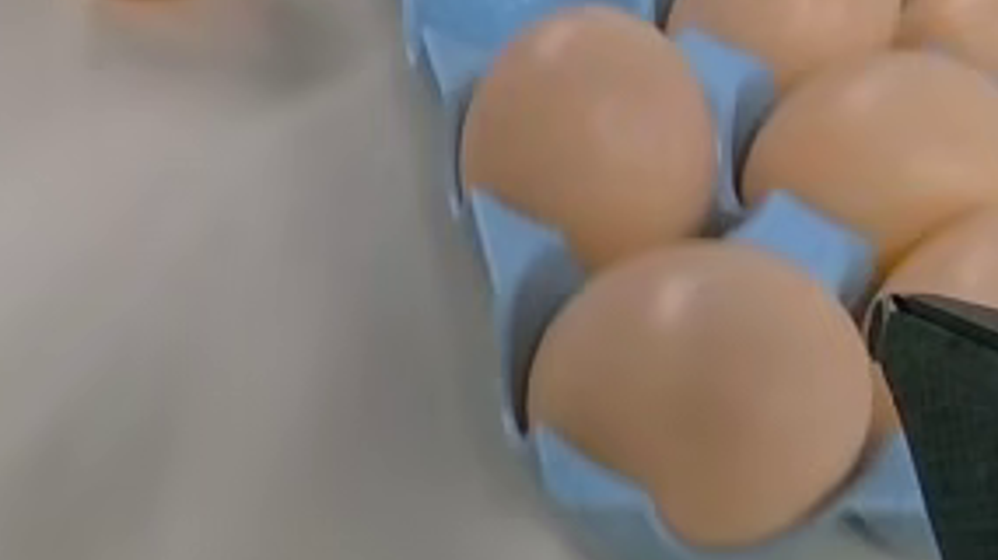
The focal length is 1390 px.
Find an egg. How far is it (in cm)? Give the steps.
Location: (698, 369)
Edges: (585, 284), (840, 481)
Span in pixels = √((840 − 585)² + (481 − 284)²) = 322 px
Real span ≈ 4.3 cm
Distance = focal length × real span / span in pixels = 1390 × 4.3 / 322 = 18.6 cm
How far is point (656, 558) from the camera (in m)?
0.19
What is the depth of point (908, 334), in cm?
10.0
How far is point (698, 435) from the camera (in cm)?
18.3
